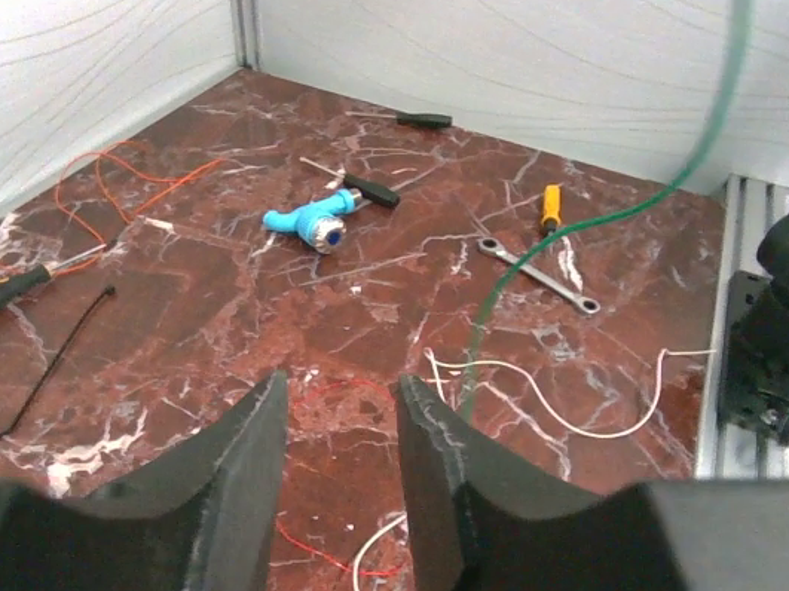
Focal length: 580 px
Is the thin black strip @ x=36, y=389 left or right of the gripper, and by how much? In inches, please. left 9.5
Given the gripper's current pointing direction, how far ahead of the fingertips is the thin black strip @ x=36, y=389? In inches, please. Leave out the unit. 6.6
